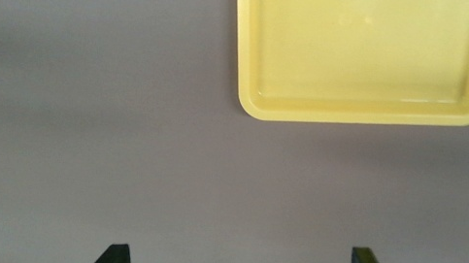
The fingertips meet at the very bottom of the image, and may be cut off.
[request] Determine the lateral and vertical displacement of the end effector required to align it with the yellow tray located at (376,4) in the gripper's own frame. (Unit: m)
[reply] 0.150 m right, 0.167 m up
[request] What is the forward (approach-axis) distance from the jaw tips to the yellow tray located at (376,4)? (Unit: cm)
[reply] 33.5 cm
